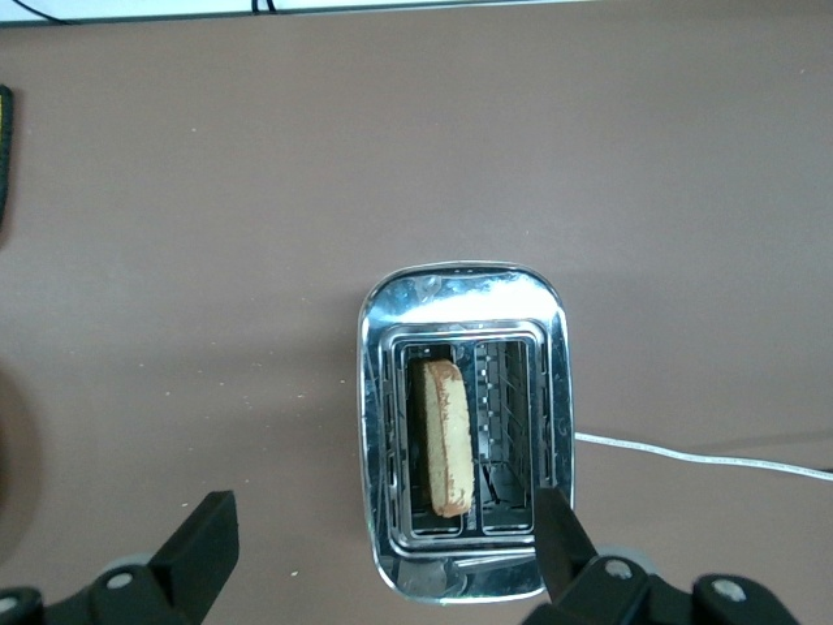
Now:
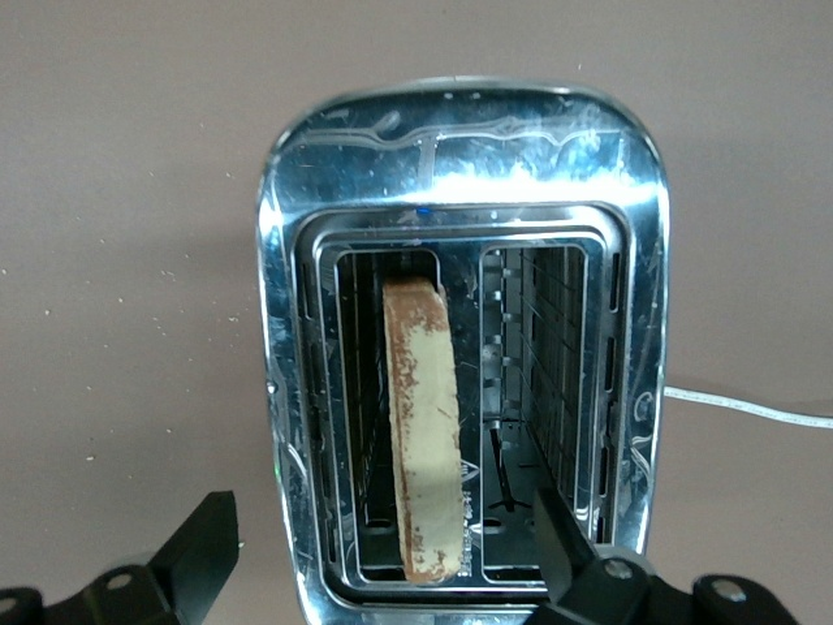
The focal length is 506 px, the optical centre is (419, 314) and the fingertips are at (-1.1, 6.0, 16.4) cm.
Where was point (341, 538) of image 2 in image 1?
[401, 510]
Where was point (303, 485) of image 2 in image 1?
[380, 475]
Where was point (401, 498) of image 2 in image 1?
[442, 462]
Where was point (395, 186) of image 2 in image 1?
[432, 312]
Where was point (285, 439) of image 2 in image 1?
[371, 448]
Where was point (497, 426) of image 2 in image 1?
[487, 465]
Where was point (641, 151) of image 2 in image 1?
[549, 294]
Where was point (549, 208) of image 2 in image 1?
[508, 322]
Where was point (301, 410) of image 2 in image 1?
[381, 430]
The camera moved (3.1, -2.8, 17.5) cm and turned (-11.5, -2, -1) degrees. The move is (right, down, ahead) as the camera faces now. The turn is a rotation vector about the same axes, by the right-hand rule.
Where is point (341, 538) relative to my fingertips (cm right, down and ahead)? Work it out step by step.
Same point in image 1: (401, 510)
Lens distortion: small
Without the rotation = (401, 510) rotated by (11.5, 2, 1) degrees = (417, 400)
Parallax in y = 400 - 538 = -138 px
Pixels from centre = 400 - 314 = 86 px
Depth = (focal length * move down - pixels from centre * move ahead) / parallax = (506 * (-2.8) - 86 * 17.5) / (-138) = (-1416.8 - 1505) / (-138) = -2921.8 / (-138) = 21.2 cm
Right of the camera = (x - centre x) * depth / focal length = (341 - 419) * 21.2 / 506 = -3.3 cm
Down from the camera = (y - centre y) * depth / focal length = (538 - 314) * 21.2 / 506 = 9.4 cm
Offset = (right, down, depth) - fingertips = (-3.3, 9.4, 21.2) - (-1.1, 6.0, 16.4) = (-2.2, 3.4, 4.8) cm
Between the fingers? no
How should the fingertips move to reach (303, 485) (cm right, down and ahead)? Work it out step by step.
Same point in image 1: (380, 475)
Lens distortion: small
Without the rotation = (380, 475) rotated by (11.5, 2, 1) degrees = (397, 368)
Parallax in y = 368 - 485 = -117 px
Pixels from centre = 368 - 314 = 54 px
Depth = (focal length * move down - pixels from centre * move ahead) / parallax = (506 * (-2.8) - 54 * 17.5) / (-117) = (-1416.8 - 945) / (-117) = -2361.8 / (-117) = 20.2 cm
Right of the camera = (x - centre x) * depth / focal length = (303 - 419) * 20.2 / 506 = -4.6 cm
Down from the camera = (y - centre y) * depth / focal length = (485 - 314) * 20.2 / 506 = 6.8 cm
Offset = (right, down, depth) - fingertips = (-4.6, 6.8, 20.2) - (-1.1, 6.0, 16.4) = (-3.5, 0.8, 3.8) cm
Between the fingers? no
